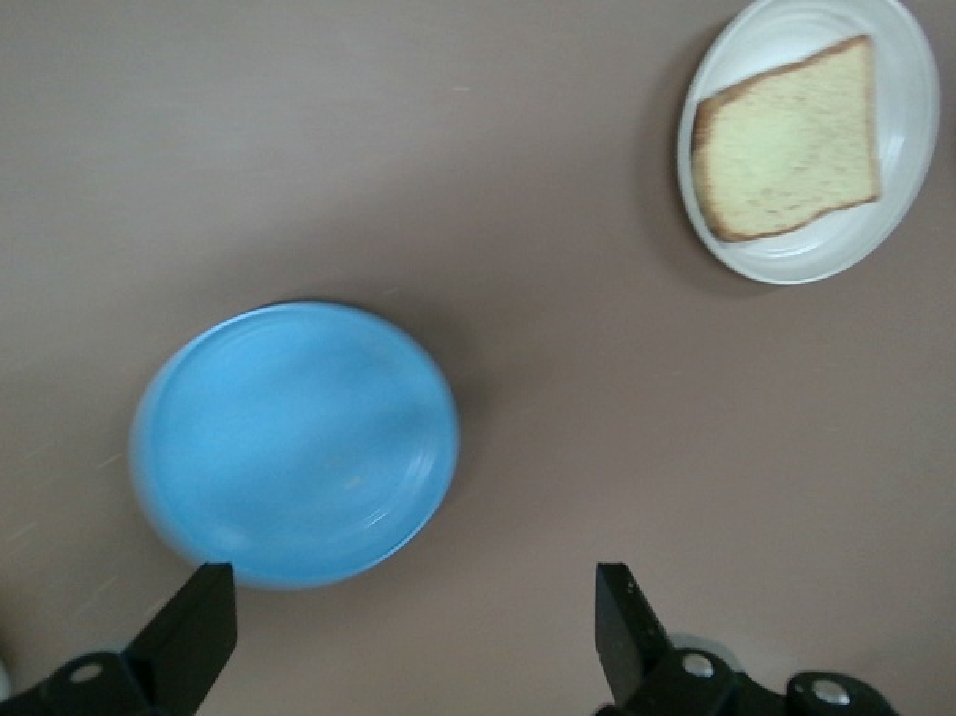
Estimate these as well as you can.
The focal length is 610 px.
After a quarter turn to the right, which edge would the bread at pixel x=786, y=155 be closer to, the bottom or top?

Bottom.

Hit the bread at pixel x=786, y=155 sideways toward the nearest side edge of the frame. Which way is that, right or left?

Right.

